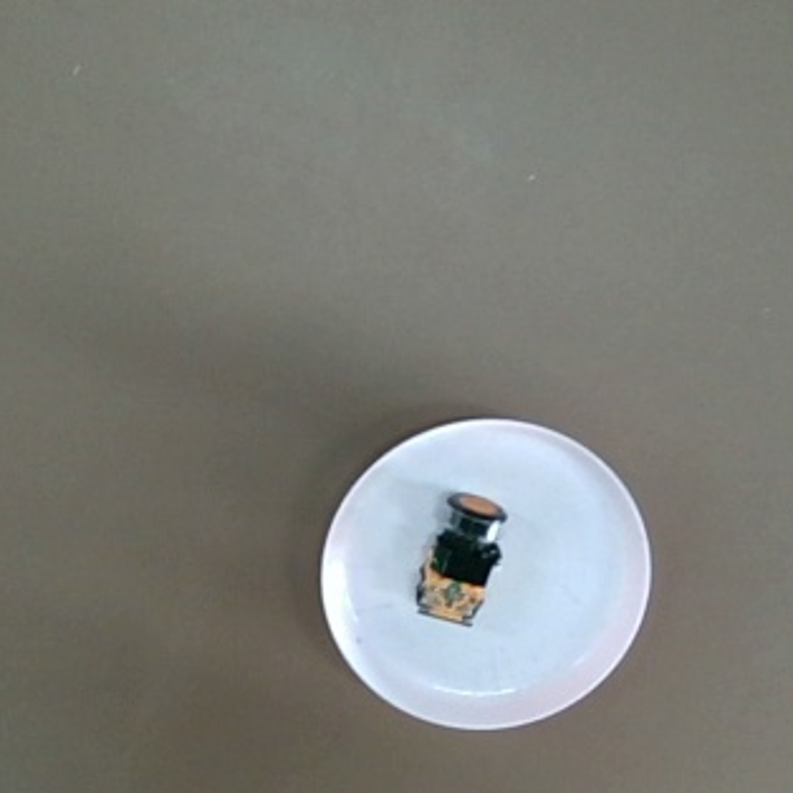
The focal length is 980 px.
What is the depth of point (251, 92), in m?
0.50
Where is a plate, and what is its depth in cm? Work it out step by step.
Location: (559, 620)
Opposite edges: (321, 574), (650, 574)
Span in pixels = 650 - 321 = 329 px
True span ≈ 18.7 cm
Distance = focal length × true span / span in pixels = 980 × 18.7 / 329 = 55.7 cm
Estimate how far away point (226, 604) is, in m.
0.58
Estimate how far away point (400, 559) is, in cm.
56.2
